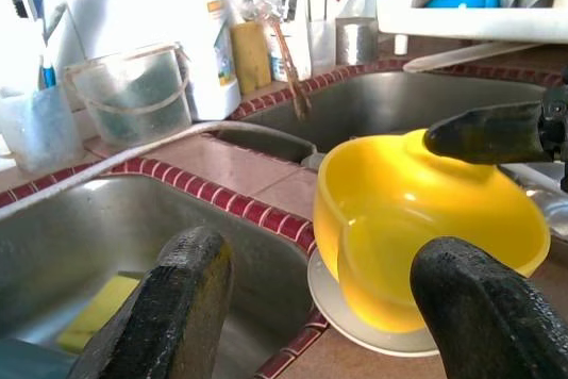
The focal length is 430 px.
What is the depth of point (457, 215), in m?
0.243
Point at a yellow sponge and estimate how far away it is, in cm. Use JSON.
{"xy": [116, 290], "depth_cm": 45.5}
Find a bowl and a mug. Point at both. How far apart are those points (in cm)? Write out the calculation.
Bowl: pixel (390, 196), depth ≈ 25.8 cm
Mug: pixel (34, 121), depth ≈ 40.6 cm
Difference across the image ≈ 31.6 cm
Depth difference = 40.6 - 25.8 = 14.8 cm
Straight-line distance = √(difference across the image² + depth difference²) = √(31.6² + 14.8²) = 34.9 cm
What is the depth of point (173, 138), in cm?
46.6
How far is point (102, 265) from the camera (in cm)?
46.3
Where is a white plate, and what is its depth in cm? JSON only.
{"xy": [324, 303], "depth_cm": 22.0}
